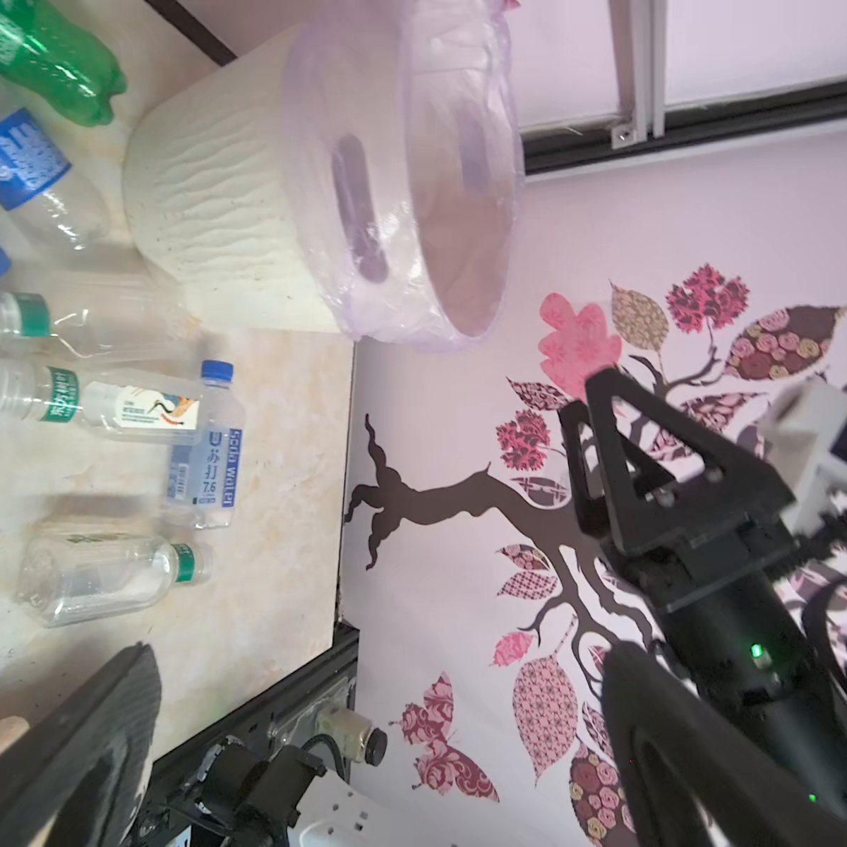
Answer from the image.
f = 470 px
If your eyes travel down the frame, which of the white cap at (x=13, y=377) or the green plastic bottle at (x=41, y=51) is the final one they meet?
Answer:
The white cap.
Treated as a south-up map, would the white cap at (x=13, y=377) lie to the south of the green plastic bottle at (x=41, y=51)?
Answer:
No.
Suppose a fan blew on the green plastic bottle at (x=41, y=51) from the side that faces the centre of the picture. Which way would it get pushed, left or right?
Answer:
Left.
